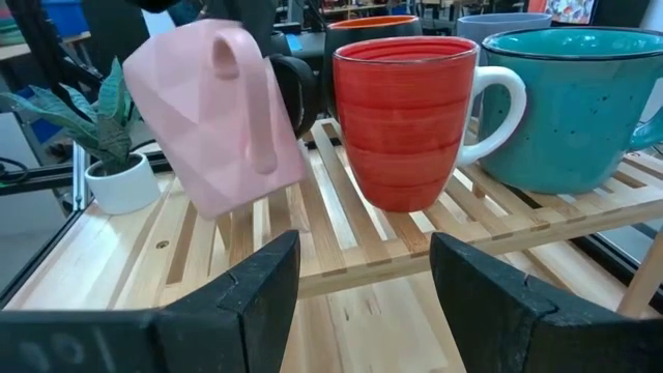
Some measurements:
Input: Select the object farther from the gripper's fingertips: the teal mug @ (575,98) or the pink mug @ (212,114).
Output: The teal mug
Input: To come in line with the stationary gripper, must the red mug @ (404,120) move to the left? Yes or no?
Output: Yes
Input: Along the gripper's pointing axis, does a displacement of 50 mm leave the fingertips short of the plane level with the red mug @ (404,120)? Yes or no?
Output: Yes
